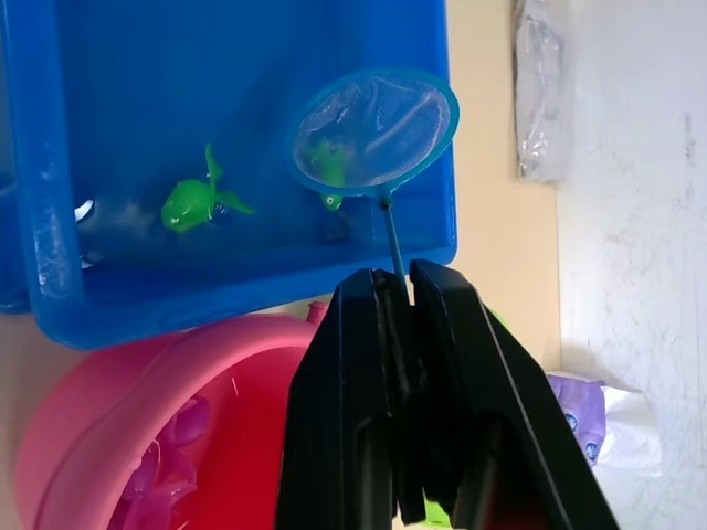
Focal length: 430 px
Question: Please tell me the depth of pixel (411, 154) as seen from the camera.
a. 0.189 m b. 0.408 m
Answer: a

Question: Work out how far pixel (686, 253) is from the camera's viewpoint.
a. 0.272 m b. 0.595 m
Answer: b

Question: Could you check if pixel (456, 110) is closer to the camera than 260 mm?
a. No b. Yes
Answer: b

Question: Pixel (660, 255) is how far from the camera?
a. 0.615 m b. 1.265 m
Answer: a

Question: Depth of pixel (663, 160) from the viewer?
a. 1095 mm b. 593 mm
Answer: b

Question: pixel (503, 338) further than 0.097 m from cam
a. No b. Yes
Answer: a

